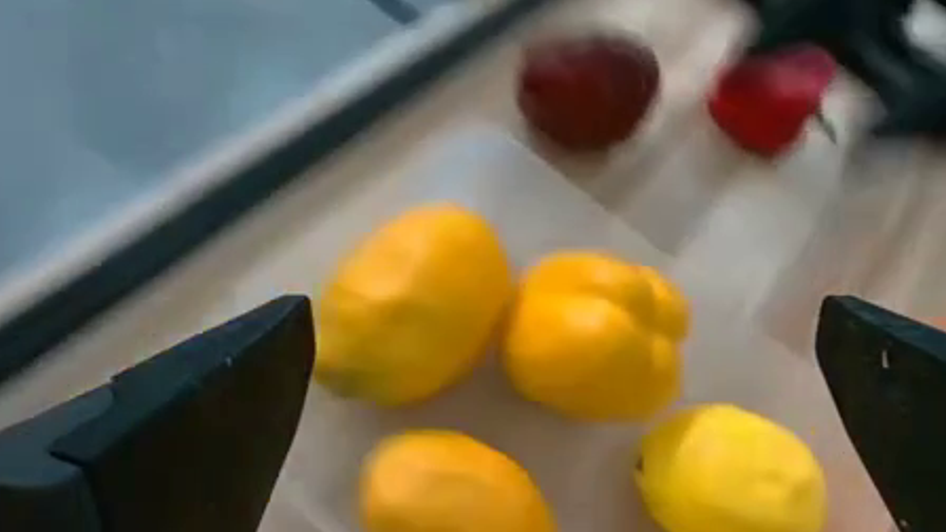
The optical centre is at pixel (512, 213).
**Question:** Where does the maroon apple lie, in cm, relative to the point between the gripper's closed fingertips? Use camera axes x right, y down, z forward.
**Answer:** (3.5, -10.0, 28.8)

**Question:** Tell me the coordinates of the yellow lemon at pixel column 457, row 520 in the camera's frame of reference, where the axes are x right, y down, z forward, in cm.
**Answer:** (-1.9, 11.1, 24.6)

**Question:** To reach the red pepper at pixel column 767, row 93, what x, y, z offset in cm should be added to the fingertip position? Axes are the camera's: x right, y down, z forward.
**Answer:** (15.8, -9.7, 33.8)

